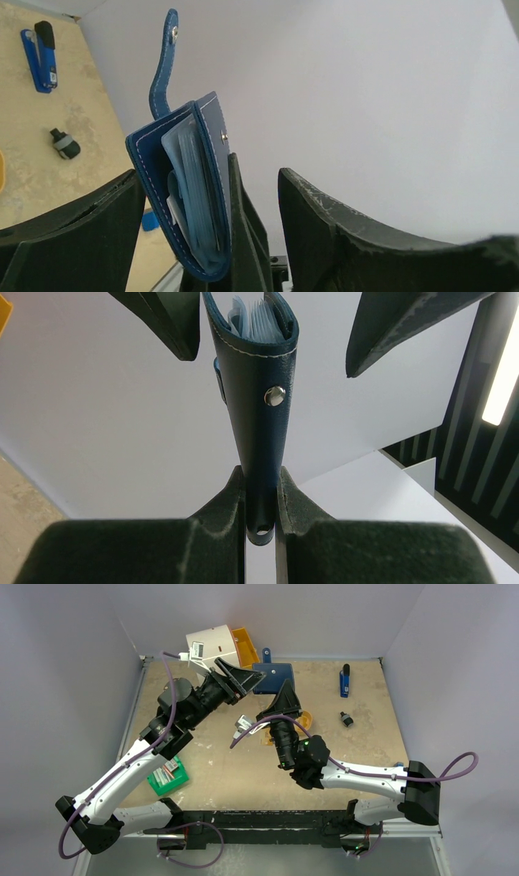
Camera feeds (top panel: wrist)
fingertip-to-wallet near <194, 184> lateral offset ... Left: 0.6 cm.
